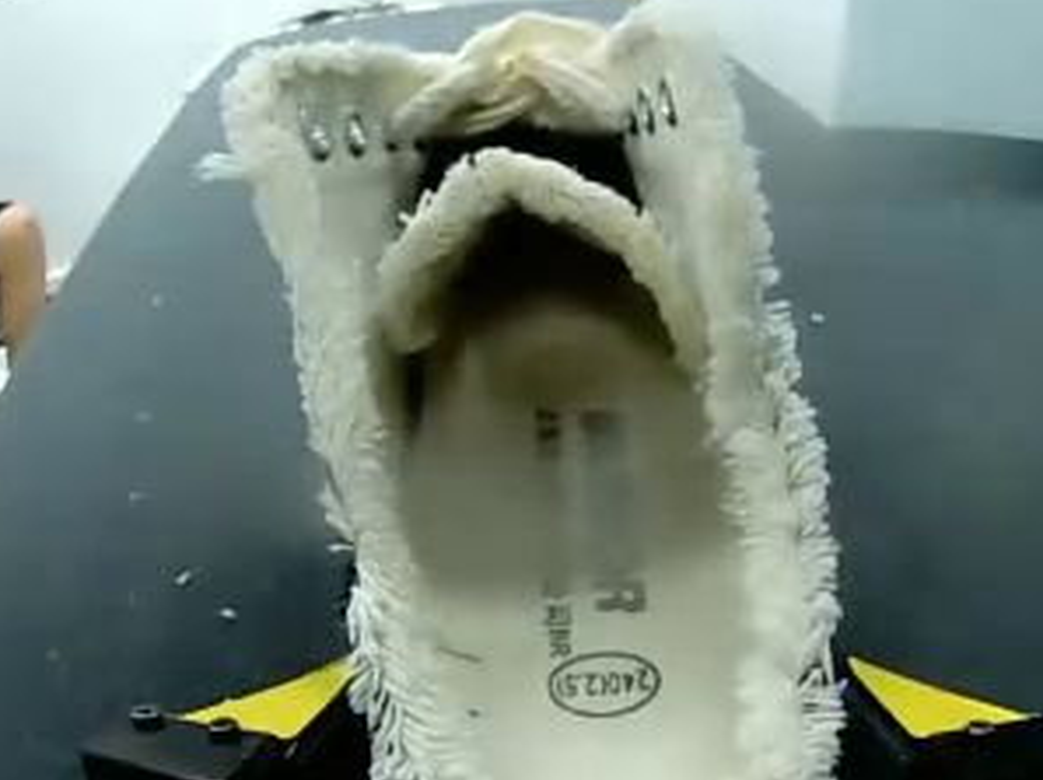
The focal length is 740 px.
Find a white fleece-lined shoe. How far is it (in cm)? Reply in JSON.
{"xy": [561, 424], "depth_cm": 13.9}
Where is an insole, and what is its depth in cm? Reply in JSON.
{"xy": [572, 529], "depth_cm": 12.7}
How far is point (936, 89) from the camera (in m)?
0.353
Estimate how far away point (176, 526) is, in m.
0.158
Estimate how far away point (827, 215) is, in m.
0.283
